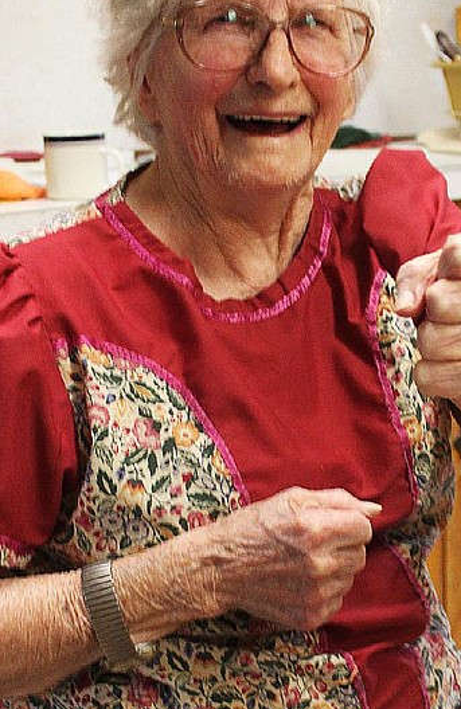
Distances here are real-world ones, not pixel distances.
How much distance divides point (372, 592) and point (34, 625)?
323 mm

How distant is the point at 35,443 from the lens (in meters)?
1.13

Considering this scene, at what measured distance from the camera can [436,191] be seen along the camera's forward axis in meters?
1.38

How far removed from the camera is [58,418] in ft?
3.75

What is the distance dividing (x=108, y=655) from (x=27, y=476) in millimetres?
155

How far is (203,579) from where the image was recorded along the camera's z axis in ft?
3.63

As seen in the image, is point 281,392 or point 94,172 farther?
point 94,172

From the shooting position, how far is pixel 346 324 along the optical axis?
1.30 m

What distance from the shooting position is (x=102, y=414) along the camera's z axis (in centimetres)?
115

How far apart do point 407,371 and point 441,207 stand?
183 millimetres

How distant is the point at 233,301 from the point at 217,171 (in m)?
0.11

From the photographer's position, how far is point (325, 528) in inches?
43.4

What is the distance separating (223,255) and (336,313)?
0.12 metres

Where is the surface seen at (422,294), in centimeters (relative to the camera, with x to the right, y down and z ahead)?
(15, -5, 109)

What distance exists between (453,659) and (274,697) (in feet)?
0.73

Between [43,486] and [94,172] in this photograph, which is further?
[94,172]

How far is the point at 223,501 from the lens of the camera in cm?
119

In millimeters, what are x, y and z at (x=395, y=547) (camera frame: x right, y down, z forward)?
(150, 174, 1283)

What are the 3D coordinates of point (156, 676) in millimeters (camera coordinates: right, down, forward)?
(-61, 266, 1169)

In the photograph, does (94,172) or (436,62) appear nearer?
(94,172)

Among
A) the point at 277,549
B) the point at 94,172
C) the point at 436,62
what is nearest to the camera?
the point at 277,549

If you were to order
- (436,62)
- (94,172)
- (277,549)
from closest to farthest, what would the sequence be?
(277,549)
(94,172)
(436,62)

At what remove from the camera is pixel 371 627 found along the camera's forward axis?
124cm
